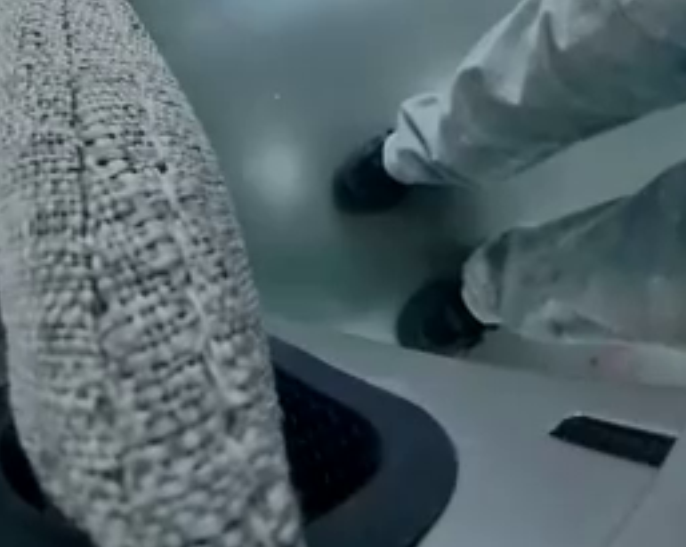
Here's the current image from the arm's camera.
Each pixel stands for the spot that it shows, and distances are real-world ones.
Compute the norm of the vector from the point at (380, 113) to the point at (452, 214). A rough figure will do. The point at (452, 214) lies at a distance from the point at (380, 113) of about 260 mm.
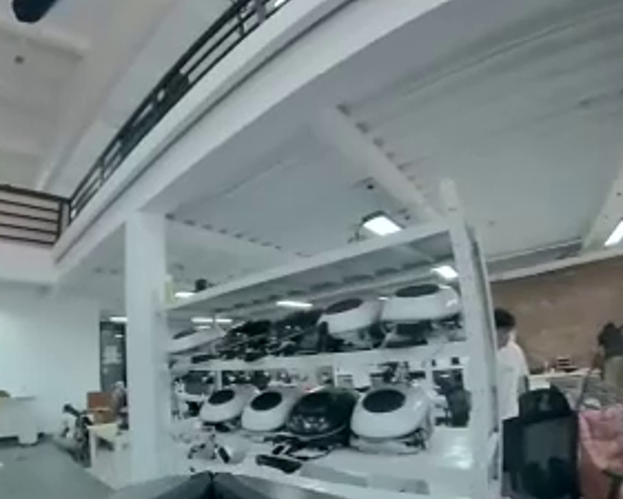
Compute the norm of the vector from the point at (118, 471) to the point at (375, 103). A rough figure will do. The point at (375, 103) lies at a distance from the point at (118, 471) of about 4022 mm.
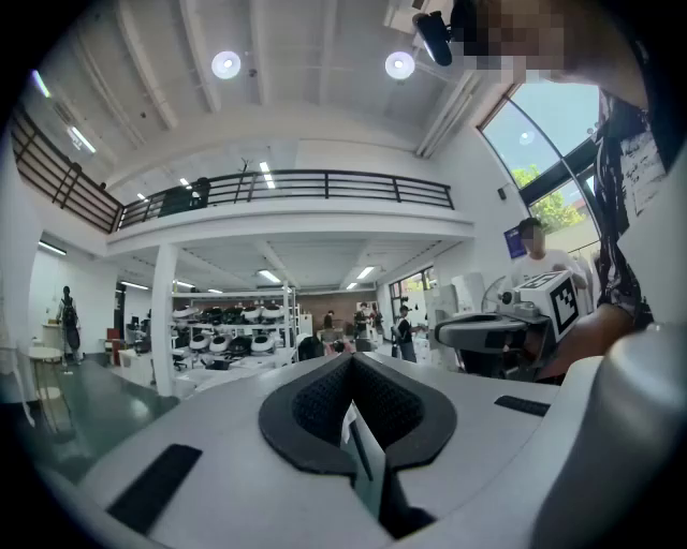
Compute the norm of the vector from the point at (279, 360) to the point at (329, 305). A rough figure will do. The point at (329, 305) lies at a distance from the point at (279, 360) of about 5246 mm.
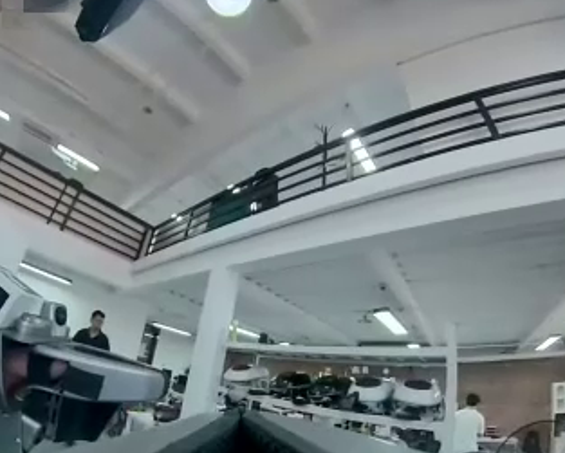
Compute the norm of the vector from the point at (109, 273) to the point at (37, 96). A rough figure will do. The point at (37, 96) lies at a distance from the point at (109, 273) of about 4873 mm.
